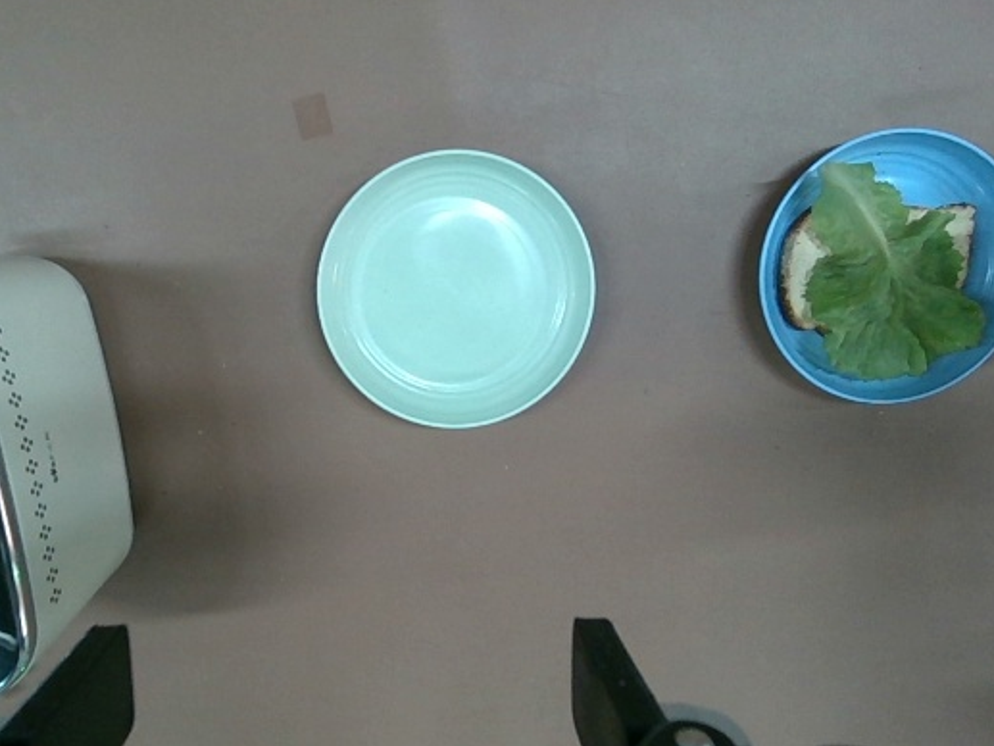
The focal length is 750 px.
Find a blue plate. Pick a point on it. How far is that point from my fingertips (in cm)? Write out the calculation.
Where the fingertips would meet: pixel (357, 637), depth: about 16.4 cm
Blue plate: pixel (939, 170), depth: about 54.0 cm
Ahead = object depth - fingertip depth = 54.0 - 16.4 = 37.6 cm
Right of the fingertips: about 40.2 cm
Down from the fingertips: about -19.8 cm
Straight-line distance = sqrt(ahead^2 + right^2 + down^2) = sqrt(37.6^2 + 40.2^2 + (-19.8)^2) = 58.5 cm
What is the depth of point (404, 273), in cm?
54.6
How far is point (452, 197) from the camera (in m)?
0.536
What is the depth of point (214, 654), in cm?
59.9
